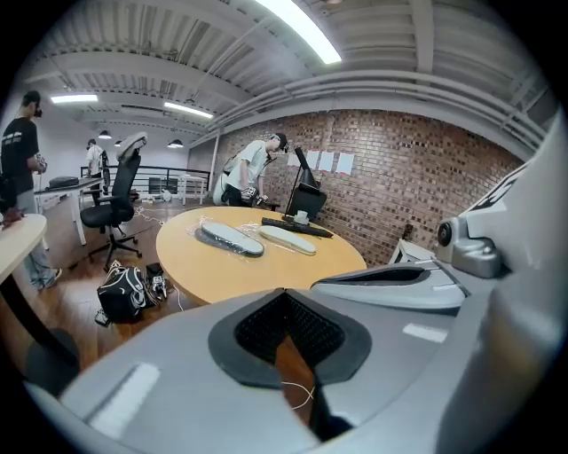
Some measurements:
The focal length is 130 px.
(1) What's the as-the-crow-flies distance from point [298, 220] to the grey slipper at [232, 238]? Give it in metres.
Solution: 0.6 m
(2) What's the 3D distance point [364, 223] to point [164, 207]? Give it in metres.
Solution: 4.1 m
(3) At what distance from the camera does point [247, 232] appear? Give it in metres.
Solution: 0.6 m
(4) What's the range from the camera to the grey slipper at [232, 238]? Give it in metres.
Solution: 0.4 m
(5) Which one is closer up, point [364, 223] or point [164, 207]?
Solution: point [364, 223]
(6) What is the depth value of point [298, 220]? Give it in metres.
Solution: 1.0 m
